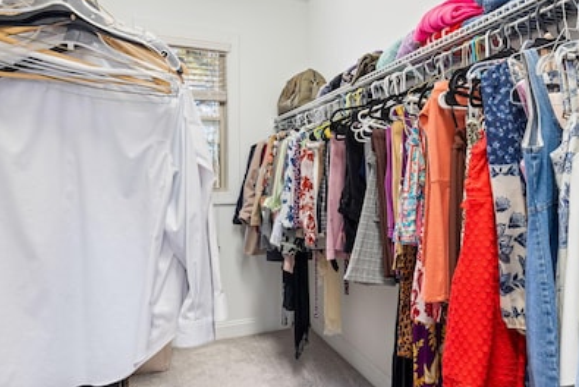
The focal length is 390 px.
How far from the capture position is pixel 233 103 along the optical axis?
3371mm

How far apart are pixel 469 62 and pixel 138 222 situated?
123 centimetres

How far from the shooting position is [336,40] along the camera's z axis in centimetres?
294

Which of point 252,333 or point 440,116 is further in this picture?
point 252,333

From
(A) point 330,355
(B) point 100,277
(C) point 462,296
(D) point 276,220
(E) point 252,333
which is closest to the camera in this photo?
(C) point 462,296

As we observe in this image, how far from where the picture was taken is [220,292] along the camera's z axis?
3.90 feet

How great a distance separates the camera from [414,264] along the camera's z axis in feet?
4.25

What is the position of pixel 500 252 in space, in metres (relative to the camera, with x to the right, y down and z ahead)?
(0.48, 0.14, 0.84)

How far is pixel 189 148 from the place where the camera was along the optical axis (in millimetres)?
1142

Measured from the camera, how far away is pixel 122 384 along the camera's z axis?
2237mm

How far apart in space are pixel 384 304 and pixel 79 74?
6.23 feet

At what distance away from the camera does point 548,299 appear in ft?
2.43

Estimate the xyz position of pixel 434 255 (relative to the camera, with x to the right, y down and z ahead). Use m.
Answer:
(0.40, 0.17, 1.02)

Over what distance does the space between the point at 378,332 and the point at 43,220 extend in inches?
75.0

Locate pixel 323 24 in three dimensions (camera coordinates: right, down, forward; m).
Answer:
(0.29, -1.38, 3.16)

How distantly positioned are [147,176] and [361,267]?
0.81 meters

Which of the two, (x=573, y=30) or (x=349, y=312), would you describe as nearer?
(x=573, y=30)

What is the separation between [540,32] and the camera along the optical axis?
1.03 m

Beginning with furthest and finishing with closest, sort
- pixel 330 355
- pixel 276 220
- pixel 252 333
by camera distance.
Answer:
pixel 252 333, pixel 330 355, pixel 276 220

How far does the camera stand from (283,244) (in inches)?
90.6

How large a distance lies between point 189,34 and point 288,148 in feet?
5.07

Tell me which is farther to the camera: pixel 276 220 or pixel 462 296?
pixel 276 220

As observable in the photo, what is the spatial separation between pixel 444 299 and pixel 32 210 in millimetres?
1017
